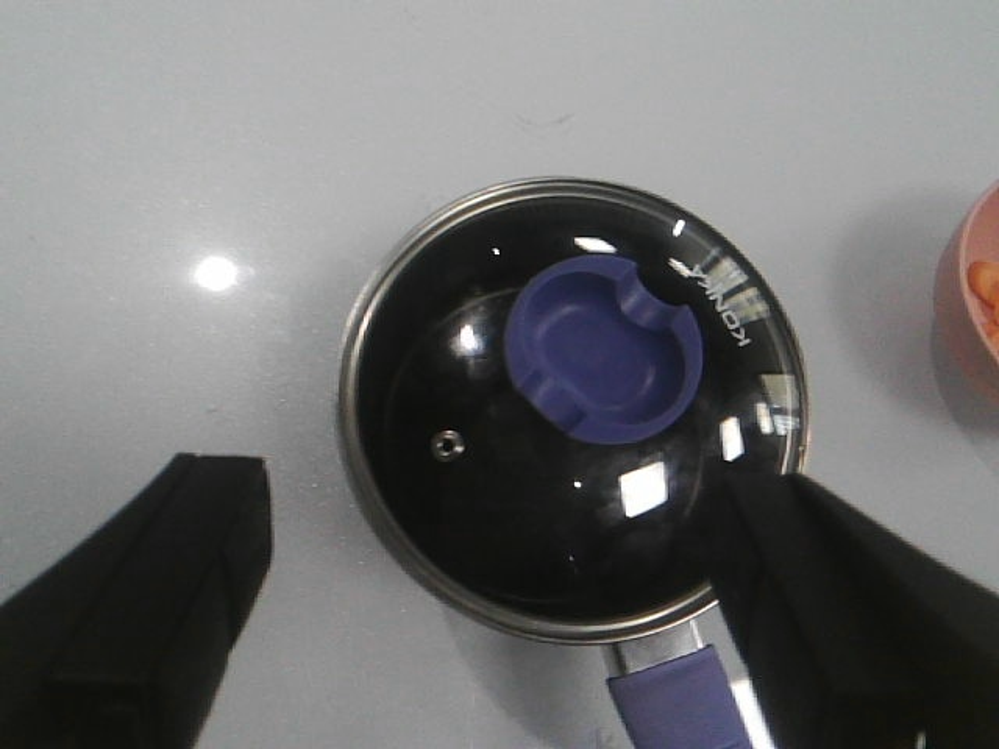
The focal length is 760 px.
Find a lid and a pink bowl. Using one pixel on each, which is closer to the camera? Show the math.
Lid: at (567, 350), depth ≈ 23.7 cm
Pink bowl: at (962, 312), depth ≈ 33.8 cm
Compare the depths: 23.7 < 33.8
Answer: lid
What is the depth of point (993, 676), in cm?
6.4
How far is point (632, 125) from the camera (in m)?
0.427
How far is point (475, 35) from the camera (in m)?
0.440
